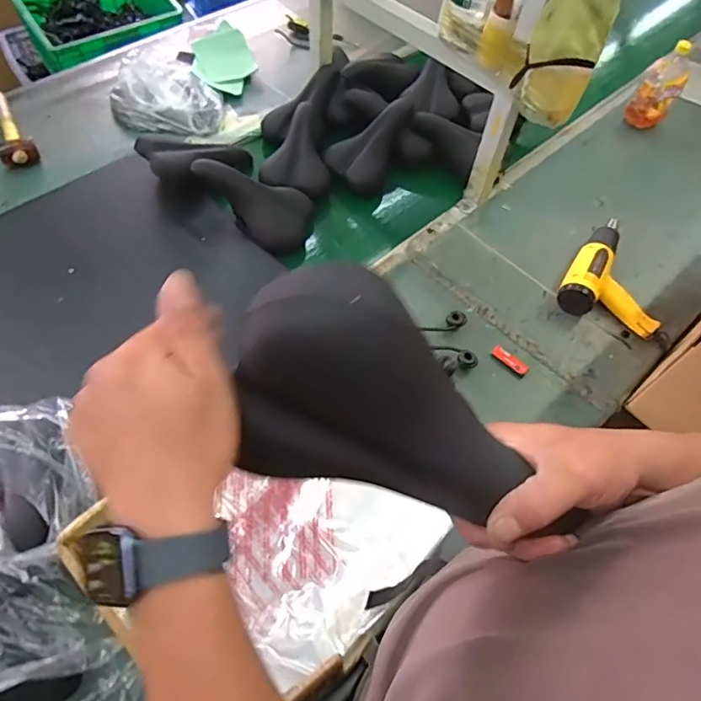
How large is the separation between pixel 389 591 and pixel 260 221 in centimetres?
77.3

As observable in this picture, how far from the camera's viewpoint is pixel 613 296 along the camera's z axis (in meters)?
1.02

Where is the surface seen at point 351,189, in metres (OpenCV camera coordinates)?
(0.003, -0.380, 1.223)

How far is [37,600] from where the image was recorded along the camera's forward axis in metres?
0.66

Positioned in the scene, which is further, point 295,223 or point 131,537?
point 295,223

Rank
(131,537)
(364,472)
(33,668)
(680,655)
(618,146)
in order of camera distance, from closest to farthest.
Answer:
(680,655) → (131,537) → (364,472) → (33,668) → (618,146)

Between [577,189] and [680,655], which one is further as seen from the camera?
[577,189]

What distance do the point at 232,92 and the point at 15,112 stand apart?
0.56 meters

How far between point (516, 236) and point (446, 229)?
6.77 inches

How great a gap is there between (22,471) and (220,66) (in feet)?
3.81

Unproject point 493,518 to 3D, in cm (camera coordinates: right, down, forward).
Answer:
(8.7, 10.2, 31.4)

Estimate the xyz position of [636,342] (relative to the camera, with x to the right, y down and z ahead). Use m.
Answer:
(0.567, -0.016, 1.026)

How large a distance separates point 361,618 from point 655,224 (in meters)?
1.07

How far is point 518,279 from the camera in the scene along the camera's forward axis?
109.0 centimetres

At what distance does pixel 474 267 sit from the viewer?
1.10 m

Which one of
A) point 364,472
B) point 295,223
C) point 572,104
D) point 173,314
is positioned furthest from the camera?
point 295,223

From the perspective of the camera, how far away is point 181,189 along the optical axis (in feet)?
3.53

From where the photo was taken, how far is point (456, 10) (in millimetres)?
944

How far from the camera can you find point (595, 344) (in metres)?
1.02

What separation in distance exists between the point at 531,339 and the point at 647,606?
2.698 ft

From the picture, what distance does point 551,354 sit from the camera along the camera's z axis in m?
1.00

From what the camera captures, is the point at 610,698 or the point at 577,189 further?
the point at 577,189

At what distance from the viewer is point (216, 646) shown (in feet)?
0.88
